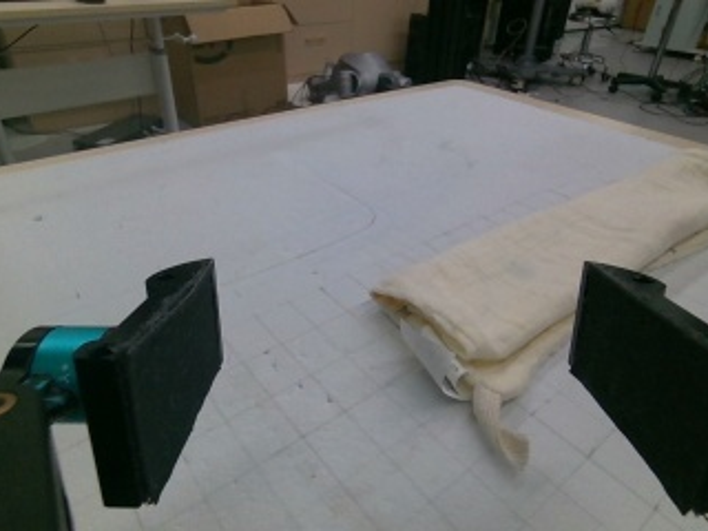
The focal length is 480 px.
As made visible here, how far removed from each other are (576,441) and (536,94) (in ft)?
10.923

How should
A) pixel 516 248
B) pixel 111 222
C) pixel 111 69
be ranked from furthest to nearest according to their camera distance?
1. pixel 111 69
2. pixel 111 222
3. pixel 516 248

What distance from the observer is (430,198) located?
35.4 cm

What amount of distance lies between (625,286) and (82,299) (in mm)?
246

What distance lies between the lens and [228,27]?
2172 millimetres

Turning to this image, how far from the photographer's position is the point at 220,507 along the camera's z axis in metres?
0.158

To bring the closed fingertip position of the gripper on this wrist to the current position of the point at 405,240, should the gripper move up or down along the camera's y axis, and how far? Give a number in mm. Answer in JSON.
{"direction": "up", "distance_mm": 24}

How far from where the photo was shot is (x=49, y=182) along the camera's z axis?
35.7cm

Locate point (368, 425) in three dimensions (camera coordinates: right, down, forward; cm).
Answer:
(0.6, 6.2, 18.7)

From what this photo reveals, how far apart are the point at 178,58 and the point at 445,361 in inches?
95.23

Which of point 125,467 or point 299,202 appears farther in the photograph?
point 299,202

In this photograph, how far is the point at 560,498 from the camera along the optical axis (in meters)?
0.165

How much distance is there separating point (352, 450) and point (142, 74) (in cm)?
197.6

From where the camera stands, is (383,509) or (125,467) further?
(383,509)

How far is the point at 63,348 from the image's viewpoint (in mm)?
75

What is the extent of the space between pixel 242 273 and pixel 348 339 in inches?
3.10

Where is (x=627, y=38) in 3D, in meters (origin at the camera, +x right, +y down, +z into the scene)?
(2.080, -1.728, 3.646)

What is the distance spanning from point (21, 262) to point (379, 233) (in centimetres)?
21.1

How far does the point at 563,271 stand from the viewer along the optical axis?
9.92 inches

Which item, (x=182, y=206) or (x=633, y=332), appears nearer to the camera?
(x=633, y=332)

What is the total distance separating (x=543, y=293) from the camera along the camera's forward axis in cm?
23.5

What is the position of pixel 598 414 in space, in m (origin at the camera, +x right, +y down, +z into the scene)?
(0.099, 0.061, 0.194)

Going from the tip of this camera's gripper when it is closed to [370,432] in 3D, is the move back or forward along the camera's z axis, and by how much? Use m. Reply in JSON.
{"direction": "forward", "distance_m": 0.071}

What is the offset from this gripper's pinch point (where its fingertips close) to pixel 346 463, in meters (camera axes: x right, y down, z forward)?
(-0.011, 0.064, 0.060)

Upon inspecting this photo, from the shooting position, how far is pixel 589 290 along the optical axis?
0.097 m

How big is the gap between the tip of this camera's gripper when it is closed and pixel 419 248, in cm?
18.4

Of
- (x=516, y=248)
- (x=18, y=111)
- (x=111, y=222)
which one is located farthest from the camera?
(x=18, y=111)
